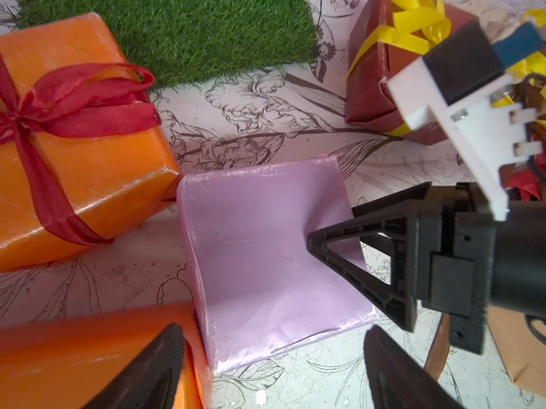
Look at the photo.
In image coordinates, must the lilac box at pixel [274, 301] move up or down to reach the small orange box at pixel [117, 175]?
up
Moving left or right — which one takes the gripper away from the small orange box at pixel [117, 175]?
right
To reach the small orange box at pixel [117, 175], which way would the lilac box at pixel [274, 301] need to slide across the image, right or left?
left
